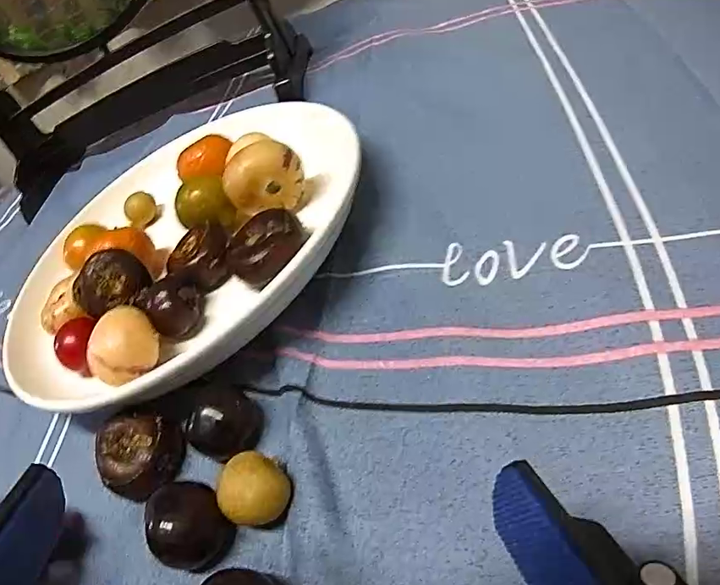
**Question:** What is the depth value of the point at (x=662, y=225)? Tell me briefly.
**Answer:** It's 195 mm away.

**Question:** between the point at (x=75, y=295) and the point at (x=151, y=570) which is further from camera
Tell me briefly.
**Answer:** I think the point at (x=75, y=295).

**Question:** What's the extra depth of the point at (x=335, y=444) beyond the point at (x=458, y=545)? Tell me briefly.
**Answer:** It's 44 mm farther away.

**Question:** The point at (x=75, y=295) to the point at (x=335, y=444), how far? Tell me briefly.
**Answer:** Estimated: 178 mm.

**Question:** Camera-to-point at (x=225, y=389) range? Tell me briefly.
**Answer:** Around 204 mm.

**Question:** Where along the depth axis is the point at (x=372, y=436), counting from the camera? Tell me briefly.
**Answer:** The camera is 188 mm from the point at (x=372, y=436).

**Question:** Estimate the distance that separates the point at (x=151, y=570) and the point at (x=372, y=436). Tell me briefly.
**Answer:** Straight line: 105 mm.

**Question:** Measure how far the point at (x=458, y=545) and the point at (x=662, y=225) are from each other. Tell me briefly.
**Answer:** approx 152 mm

